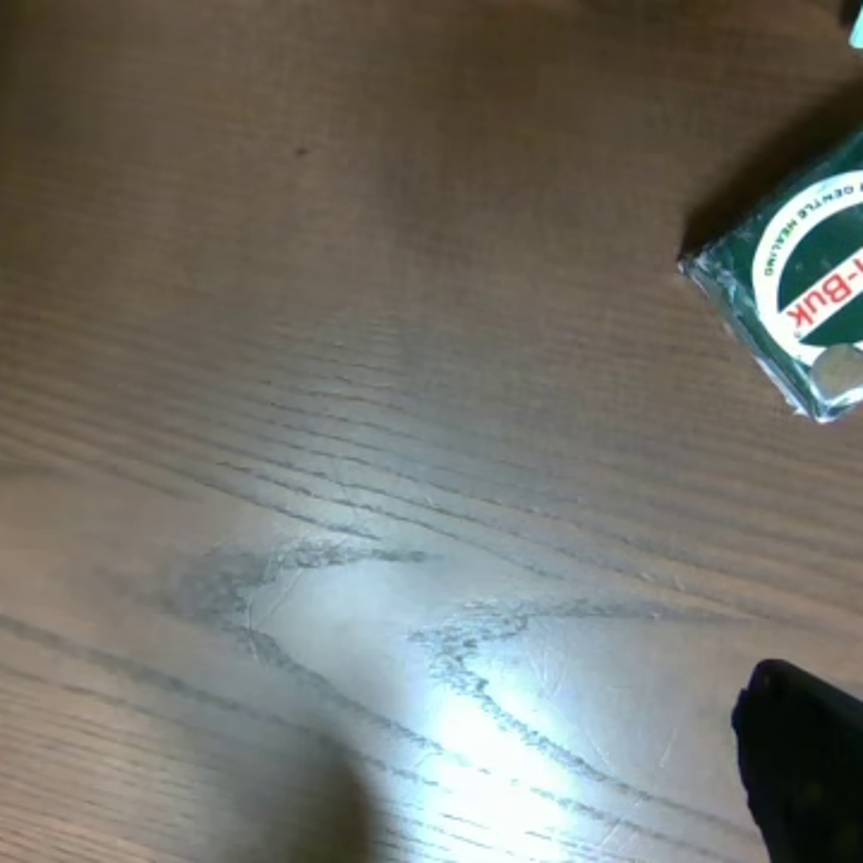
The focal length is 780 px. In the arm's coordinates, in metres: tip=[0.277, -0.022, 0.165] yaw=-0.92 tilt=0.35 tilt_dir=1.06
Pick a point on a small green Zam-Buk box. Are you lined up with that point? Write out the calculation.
Small green Zam-Buk box: pixel (861, 267)
Going straight down, the gripper lands at: (424, 460)
Offset right in the picture: about 0.121 m
Offset up in the picture: about 0.064 m
Picture right, in the arm's axes = (cos(yaw), sin(yaw)) = (cos(-0.92), sin(-0.92)) = (0.606, -0.796)
Picture up, in the arm's axes = (-sin(yaw), cos(yaw)) = (0.796, 0.606)
Move = offset right * picture right + offset up * picture up = 0.121 * (0.606, -0.796) + 0.064 * (0.796, 0.606) = (0.124, -0.058) m
Target = tip + move = (0.277, -0.022) + (0.124, -0.058) = (0.401, -0.080) m
Length of the move = sqrt(0.124^2 + (-0.058)^2) = 0.137 m
Lined up (within 0.02 m)? 0.137 >= 0.02, so no
